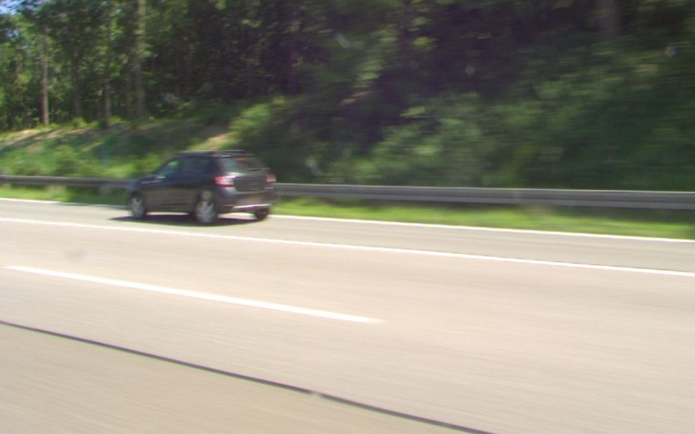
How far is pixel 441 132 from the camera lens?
21115 mm

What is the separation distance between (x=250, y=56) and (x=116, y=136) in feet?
94.7

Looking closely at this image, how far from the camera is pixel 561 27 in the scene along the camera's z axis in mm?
23424

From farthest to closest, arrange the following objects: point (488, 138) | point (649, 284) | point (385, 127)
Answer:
1. point (385, 127)
2. point (488, 138)
3. point (649, 284)

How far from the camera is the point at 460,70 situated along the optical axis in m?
22.8

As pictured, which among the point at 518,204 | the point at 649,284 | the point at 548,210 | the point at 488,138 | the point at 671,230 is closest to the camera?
the point at 649,284

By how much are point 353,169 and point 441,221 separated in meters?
6.51

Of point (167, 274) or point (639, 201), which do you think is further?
point (639, 201)

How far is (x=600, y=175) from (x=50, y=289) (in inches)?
494

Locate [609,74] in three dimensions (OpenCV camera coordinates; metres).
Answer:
(7.81, -4.07, 19.35)

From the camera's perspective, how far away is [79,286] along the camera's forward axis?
8.67 meters

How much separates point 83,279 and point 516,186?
11.4 metres

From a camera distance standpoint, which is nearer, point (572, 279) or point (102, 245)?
point (572, 279)

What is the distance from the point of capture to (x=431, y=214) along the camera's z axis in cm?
1562

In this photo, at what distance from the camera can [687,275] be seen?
8396mm

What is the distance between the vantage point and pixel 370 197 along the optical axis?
16713 mm

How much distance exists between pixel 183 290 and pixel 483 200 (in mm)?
8159

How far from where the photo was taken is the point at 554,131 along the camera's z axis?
18415mm

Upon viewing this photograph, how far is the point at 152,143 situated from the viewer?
32705mm

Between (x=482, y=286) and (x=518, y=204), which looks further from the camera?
(x=518, y=204)

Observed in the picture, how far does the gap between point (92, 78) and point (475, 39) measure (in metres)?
54.1

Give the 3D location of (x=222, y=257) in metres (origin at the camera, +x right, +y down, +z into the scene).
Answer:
(-1.92, 0.58, 10.96)

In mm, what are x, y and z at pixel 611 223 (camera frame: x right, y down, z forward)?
(5978, 146, 14934)
